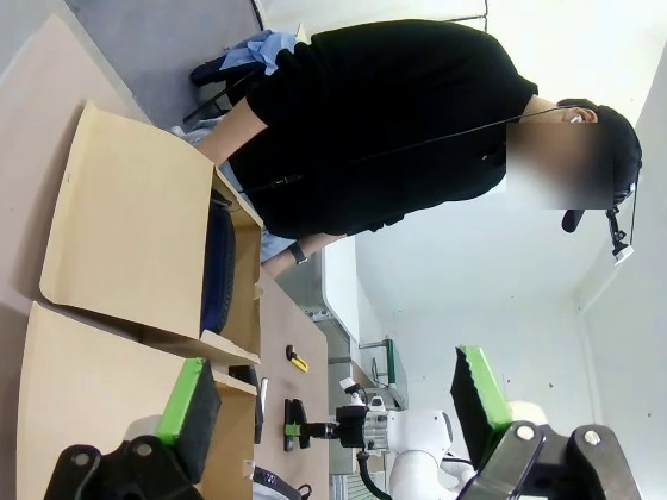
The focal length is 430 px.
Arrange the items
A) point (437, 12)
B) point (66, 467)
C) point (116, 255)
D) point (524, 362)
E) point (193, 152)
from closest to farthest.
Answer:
1. point (66, 467)
2. point (116, 255)
3. point (193, 152)
4. point (437, 12)
5. point (524, 362)

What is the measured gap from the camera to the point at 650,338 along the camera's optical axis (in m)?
2.211

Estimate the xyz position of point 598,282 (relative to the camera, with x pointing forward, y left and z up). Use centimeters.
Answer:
(307.1, -216.8, -27.1)

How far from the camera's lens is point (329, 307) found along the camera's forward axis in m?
1.597

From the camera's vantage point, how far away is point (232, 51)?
2.092 metres

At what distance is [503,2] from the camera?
7.807 feet

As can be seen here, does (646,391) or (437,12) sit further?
(437,12)

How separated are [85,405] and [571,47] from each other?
3.238 meters

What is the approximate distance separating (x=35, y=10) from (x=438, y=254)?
3.291 metres

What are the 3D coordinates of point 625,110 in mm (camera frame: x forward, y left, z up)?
(2638, -2231, 1059)

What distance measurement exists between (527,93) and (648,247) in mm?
2340

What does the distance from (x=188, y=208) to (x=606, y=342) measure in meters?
3.349

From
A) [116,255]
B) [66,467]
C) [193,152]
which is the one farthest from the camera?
[193,152]

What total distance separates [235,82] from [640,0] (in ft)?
8.812

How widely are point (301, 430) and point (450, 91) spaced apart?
0.744 m

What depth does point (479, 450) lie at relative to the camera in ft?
0.358

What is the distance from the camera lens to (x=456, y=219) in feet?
10.154

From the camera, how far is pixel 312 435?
861 millimetres

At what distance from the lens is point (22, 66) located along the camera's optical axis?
0.317m

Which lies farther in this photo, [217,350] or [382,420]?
[382,420]

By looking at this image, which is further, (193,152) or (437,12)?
(437,12)

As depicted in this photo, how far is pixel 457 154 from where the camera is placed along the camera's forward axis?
80.0 centimetres

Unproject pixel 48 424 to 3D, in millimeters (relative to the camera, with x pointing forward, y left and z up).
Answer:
(253, 212, -130)
